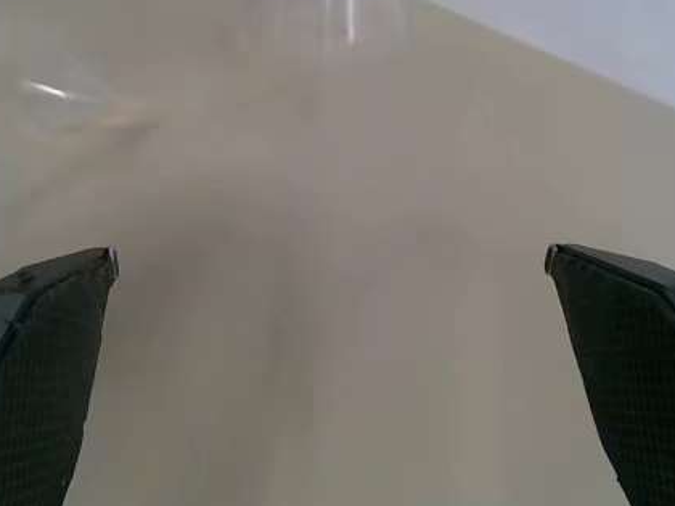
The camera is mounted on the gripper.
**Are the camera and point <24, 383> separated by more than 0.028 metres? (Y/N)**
Y.

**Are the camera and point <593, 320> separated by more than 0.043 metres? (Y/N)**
Y.

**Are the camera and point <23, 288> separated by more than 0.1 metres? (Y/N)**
N.

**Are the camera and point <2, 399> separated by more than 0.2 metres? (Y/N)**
N.

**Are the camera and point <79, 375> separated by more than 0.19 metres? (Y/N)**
N.

